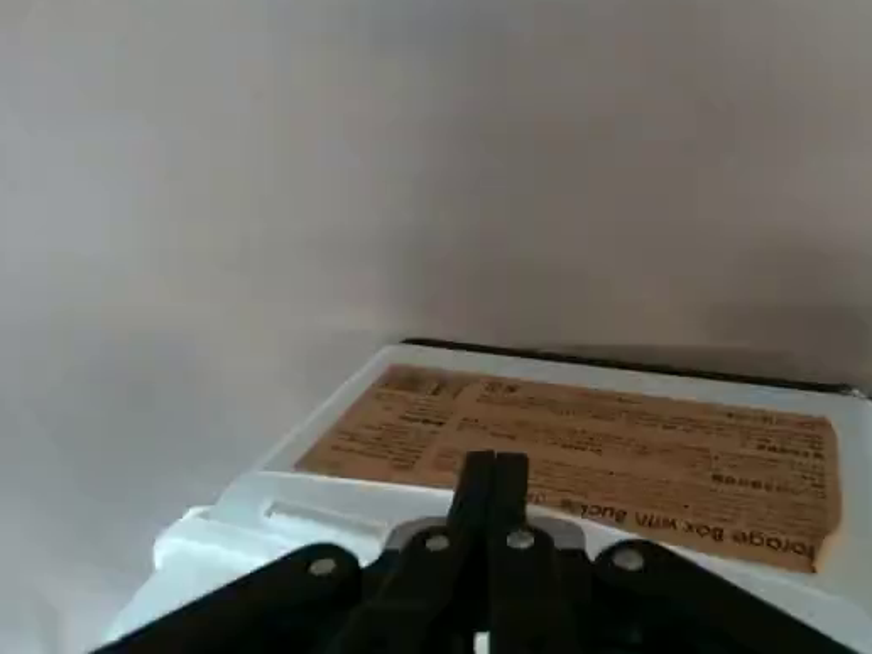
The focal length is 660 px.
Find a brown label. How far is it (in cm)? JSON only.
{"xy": [720, 480], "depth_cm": 17.9}
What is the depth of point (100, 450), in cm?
41.2
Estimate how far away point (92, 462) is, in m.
0.425
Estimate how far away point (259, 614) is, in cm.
9.2
